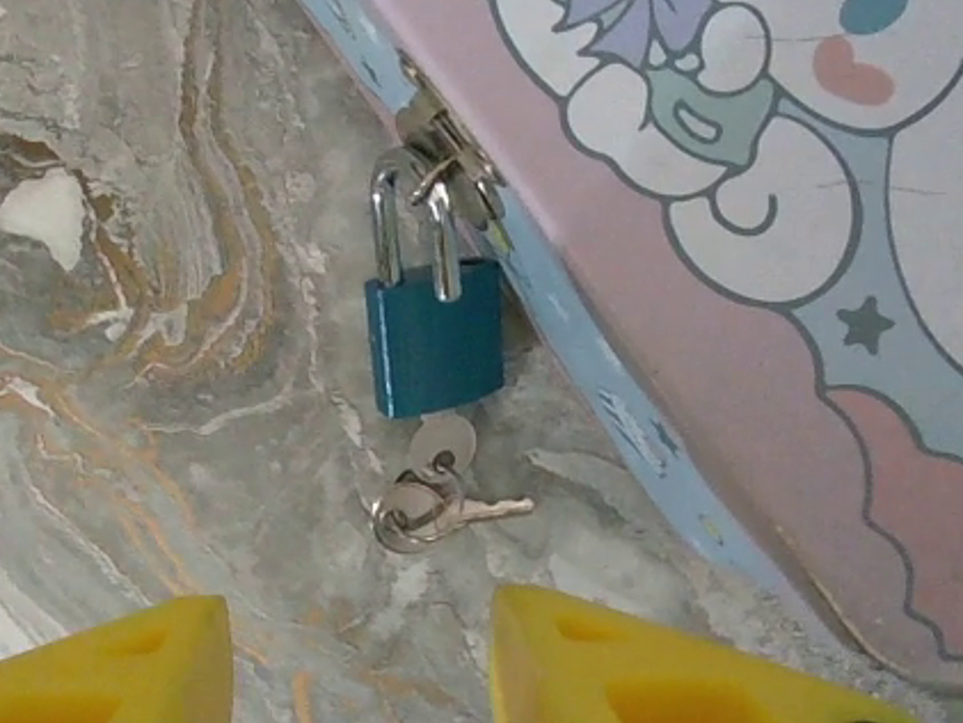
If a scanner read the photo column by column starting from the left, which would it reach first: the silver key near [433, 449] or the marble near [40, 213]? the marble
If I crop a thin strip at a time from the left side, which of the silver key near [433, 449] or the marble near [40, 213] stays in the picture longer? the silver key
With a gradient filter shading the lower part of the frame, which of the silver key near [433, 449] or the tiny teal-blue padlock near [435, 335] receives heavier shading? the silver key
